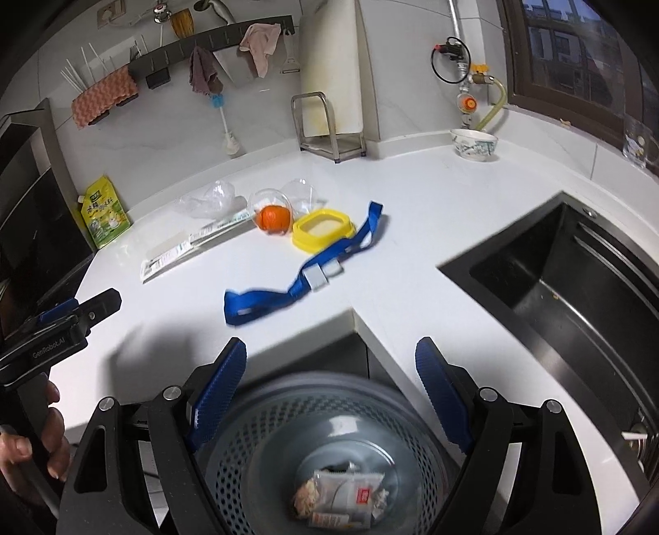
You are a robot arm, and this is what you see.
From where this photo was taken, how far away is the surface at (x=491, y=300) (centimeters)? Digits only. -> 19.8
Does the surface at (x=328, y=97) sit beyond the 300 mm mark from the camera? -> Yes.
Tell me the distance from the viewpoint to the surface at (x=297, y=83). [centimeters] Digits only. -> 53.5
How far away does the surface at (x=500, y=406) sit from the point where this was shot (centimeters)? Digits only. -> 6.1
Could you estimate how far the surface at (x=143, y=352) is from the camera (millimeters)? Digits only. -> 212
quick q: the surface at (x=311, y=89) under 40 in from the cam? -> Yes.
